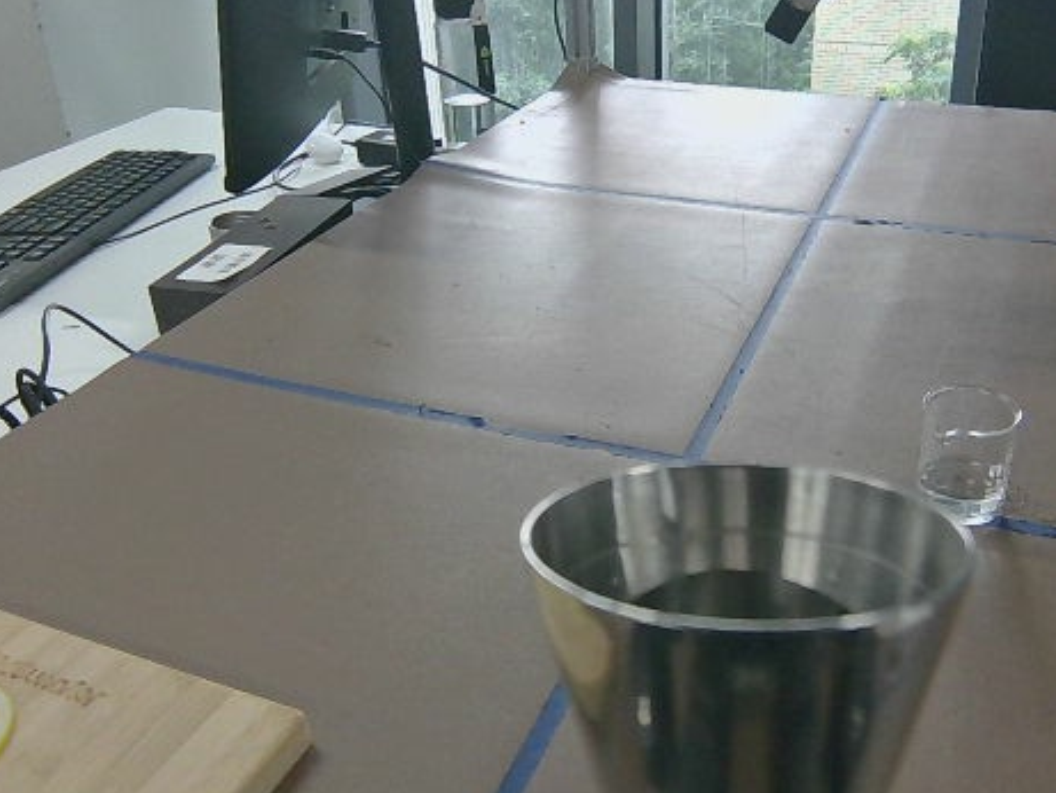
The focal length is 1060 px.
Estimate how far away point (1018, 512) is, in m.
0.571
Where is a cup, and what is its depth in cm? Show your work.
Location: (958, 470)
Opposite edges: (919, 449), (1010, 458)
Apparent size = √((1010 - 919)² + (458 - 449)²) = 91 px
Real size ≈ 4.6 cm
Distance = focal length × real size / apparent size = 1060 × 4.6 / 91 = 53.6 cm
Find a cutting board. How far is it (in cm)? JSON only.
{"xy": [134, 766], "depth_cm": 40.5}
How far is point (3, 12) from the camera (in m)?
2.057
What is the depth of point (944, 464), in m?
0.555
